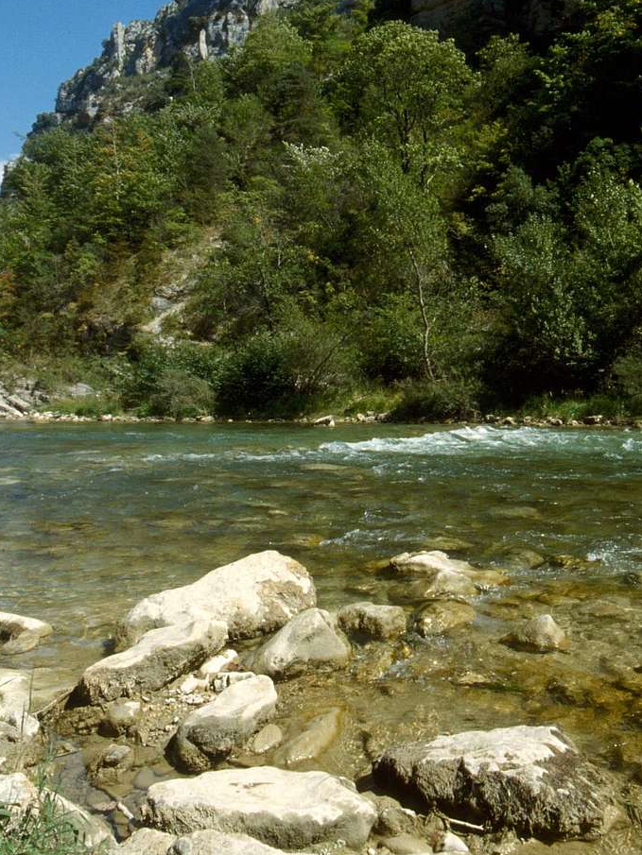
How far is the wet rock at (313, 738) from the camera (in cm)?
350.4
